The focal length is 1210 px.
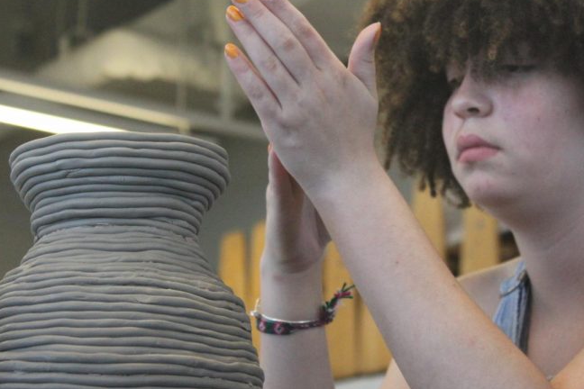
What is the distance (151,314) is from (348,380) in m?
3.12

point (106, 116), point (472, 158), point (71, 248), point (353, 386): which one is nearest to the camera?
point (71, 248)

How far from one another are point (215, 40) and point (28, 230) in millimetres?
4773

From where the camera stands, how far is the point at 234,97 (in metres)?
5.92

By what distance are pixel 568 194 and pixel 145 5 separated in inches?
191

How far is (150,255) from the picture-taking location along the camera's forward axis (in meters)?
0.75

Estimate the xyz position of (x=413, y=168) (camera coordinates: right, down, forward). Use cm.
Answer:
(14, -3, 144)

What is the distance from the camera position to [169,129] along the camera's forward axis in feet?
17.1

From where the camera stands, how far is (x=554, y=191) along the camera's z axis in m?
1.13

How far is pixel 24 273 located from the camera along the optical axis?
2.45 ft

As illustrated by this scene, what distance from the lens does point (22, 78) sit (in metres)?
4.66

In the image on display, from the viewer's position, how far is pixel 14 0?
5.63 m

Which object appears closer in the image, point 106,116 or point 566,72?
point 566,72

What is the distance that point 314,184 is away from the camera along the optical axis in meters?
0.86

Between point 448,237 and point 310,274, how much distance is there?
114 inches

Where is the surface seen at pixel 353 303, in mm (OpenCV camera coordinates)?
(198, 350, 3877)

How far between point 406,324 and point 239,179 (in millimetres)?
3591

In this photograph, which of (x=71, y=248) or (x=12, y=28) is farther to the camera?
(x=12, y=28)

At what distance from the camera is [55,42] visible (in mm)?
5697

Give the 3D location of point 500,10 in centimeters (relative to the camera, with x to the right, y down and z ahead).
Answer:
(20, -17, 115)

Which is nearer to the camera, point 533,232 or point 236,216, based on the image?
point 533,232

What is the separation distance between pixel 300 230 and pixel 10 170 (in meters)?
0.29

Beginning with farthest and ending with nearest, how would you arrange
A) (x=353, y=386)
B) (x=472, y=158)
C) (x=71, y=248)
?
(x=353, y=386) > (x=472, y=158) > (x=71, y=248)
